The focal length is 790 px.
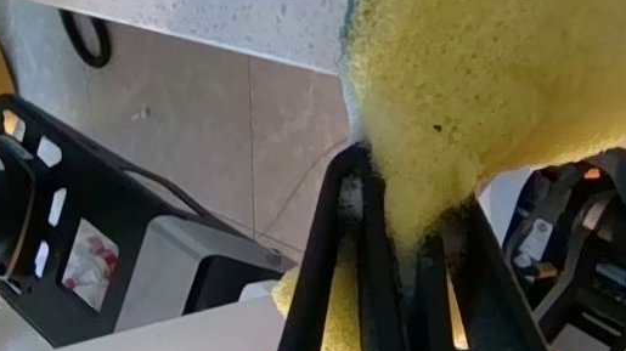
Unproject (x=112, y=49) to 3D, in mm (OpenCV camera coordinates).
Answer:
(-508, -318, 1995)

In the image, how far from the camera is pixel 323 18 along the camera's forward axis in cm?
36.3

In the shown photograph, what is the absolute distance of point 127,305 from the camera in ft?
1.764

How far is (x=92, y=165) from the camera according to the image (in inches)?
22.77

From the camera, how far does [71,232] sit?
0.585 meters

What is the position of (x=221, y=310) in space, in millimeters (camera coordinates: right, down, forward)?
(-48, 72, 413)

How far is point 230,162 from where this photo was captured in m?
1.794

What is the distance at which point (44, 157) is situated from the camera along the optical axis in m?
0.604

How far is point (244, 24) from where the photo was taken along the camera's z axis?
0.398 meters

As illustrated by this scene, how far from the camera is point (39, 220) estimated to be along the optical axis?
59.0 centimetres

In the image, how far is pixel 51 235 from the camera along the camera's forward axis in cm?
59.6
